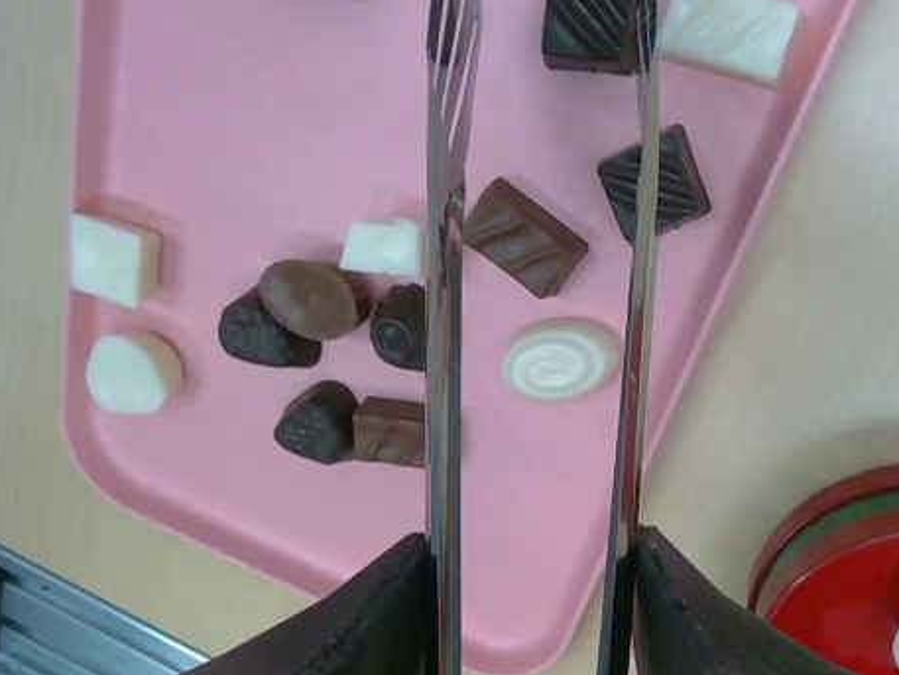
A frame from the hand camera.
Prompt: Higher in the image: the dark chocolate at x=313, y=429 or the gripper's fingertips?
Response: The dark chocolate at x=313, y=429.

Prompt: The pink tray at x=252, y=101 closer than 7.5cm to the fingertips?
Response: No.

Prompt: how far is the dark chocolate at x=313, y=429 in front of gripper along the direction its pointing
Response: Approx. 9.6cm.

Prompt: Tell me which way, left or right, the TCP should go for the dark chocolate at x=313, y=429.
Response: Left!

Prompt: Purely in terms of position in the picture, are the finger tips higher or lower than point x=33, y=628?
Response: Higher.

